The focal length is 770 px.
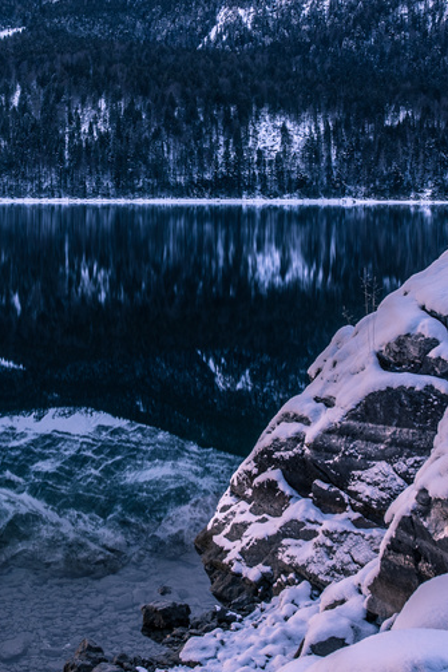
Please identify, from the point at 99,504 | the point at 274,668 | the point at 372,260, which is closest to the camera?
the point at 274,668

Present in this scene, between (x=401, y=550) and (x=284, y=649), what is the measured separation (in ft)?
6.28

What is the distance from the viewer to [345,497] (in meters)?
10.6

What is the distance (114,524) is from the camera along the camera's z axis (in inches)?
522

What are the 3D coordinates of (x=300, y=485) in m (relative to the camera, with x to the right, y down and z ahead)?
(1.08, 2.12, 11.58)

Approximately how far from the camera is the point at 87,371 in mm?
24192

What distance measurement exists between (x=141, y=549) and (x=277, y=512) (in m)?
2.43

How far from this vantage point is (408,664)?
502cm

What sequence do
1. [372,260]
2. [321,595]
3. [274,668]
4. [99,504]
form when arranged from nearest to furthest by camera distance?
[274,668]
[321,595]
[99,504]
[372,260]

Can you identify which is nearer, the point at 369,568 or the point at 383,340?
the point at 369,568

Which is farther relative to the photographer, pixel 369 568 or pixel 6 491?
pixel 6 491

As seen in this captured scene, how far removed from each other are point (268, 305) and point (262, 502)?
24.3 m

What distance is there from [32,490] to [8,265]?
38.0 metres

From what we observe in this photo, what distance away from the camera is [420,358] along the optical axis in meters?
10.7

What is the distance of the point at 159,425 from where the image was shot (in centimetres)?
1876

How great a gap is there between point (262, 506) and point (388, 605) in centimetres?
407

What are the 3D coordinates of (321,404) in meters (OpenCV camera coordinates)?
(1.49, 1.03, 12.24)

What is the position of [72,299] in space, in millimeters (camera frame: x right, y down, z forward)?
(-7448, -1824, 37576)

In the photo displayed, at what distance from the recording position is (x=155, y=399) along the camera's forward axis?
20996 mm

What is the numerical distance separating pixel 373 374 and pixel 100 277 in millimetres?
35215

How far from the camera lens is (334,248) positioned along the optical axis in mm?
62499

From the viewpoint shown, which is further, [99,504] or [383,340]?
[99,504]

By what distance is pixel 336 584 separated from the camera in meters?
9.24
